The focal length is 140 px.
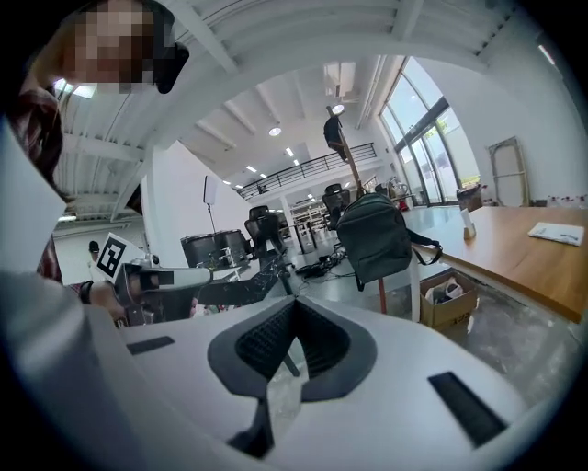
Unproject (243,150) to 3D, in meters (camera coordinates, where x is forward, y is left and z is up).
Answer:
(5.954, 2.605, 3.867)

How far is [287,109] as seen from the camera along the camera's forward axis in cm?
464.5

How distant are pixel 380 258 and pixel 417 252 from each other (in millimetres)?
225

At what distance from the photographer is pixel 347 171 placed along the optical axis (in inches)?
237.59

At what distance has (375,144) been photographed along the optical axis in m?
5.456

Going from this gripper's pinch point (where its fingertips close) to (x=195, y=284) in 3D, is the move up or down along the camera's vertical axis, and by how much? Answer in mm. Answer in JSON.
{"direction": "down", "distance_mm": 26}

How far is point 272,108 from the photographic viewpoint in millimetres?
4327

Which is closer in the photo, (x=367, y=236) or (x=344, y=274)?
(x=367, y=236)

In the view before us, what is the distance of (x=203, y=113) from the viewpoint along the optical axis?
3.553 metres

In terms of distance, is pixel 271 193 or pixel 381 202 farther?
pixel 271 193

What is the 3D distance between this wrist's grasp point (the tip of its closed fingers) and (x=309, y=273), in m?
1.903

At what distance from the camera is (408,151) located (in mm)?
3860

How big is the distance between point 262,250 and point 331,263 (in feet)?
3.462

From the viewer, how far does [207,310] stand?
1035 mm

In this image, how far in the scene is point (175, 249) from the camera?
4.651 ft

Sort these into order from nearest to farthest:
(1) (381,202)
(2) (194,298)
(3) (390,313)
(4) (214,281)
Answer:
(2) (194,298) < (1) (381,202) < (4) (214,281) < (3) (390,313)

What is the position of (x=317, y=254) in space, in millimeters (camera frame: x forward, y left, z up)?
(2943, -448, -523)

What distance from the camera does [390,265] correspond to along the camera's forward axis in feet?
2.127

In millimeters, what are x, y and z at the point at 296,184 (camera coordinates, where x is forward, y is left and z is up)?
(6623, 19, 2245)

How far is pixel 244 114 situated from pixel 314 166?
3.859 meters

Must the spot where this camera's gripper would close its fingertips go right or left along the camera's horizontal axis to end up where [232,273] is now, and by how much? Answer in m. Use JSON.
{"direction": "left", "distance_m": 0.448}

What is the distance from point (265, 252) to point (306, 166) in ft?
18.735

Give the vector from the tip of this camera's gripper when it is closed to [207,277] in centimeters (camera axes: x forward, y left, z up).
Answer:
(7.5, 12.7, -1.8)

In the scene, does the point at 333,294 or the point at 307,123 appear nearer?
the point at 333,294

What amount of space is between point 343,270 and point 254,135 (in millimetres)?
6595

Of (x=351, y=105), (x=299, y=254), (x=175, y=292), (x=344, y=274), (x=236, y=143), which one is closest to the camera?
(x=175, y=292)

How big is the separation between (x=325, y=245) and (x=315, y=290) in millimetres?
2198
